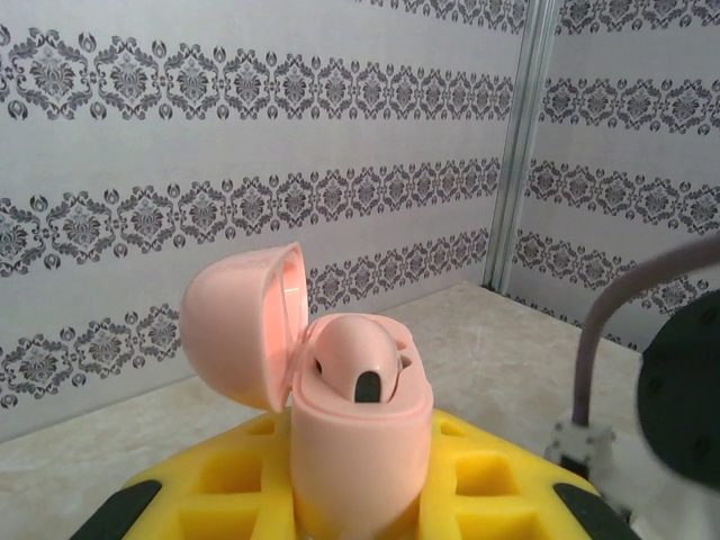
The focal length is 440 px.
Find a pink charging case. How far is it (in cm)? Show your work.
Position in the image: (351, 370)
Edges: (238, 255), (413, 516)
Span in the image = √((413 - 238)² + (516 - 255)²) = 314 px
Physical span ≈ 4.5 cm
Depth = focal length · physical span / span in the image = 440 · 4.5 / 314 = 6.3 cm
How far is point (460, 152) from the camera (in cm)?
73.3
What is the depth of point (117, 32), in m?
0.389
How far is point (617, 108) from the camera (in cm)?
67.3
